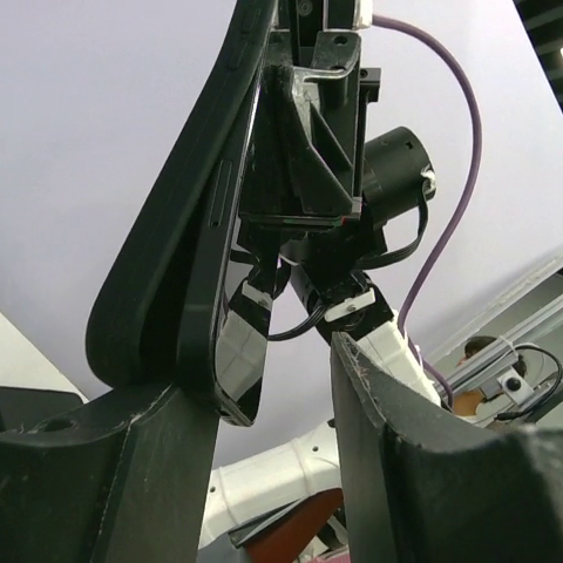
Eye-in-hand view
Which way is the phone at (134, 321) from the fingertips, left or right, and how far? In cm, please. left: 3.0
